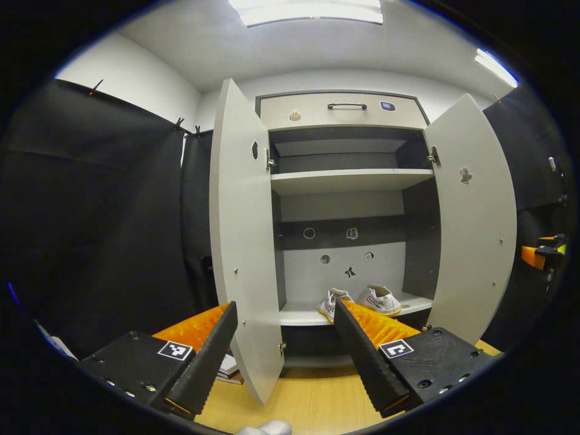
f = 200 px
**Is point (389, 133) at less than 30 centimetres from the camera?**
no

